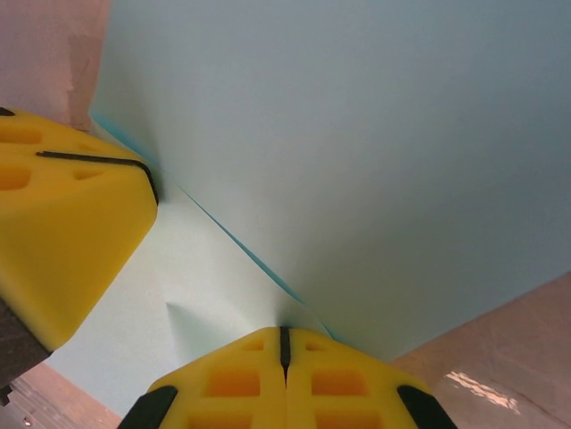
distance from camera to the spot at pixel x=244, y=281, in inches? About 3.6 inches
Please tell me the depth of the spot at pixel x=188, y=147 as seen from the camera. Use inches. About 3.1 inches
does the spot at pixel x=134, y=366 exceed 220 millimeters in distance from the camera No
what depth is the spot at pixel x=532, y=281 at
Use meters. About 0.056 meters
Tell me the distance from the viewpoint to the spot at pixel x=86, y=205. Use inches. About 2.7 inches
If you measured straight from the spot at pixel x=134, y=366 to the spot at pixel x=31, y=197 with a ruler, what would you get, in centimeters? About 11.7 centimeters
